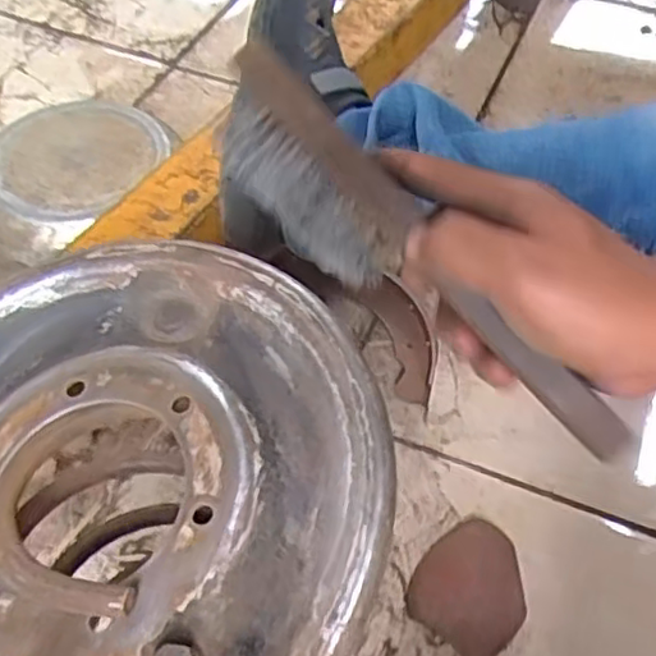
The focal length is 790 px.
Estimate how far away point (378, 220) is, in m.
0.317
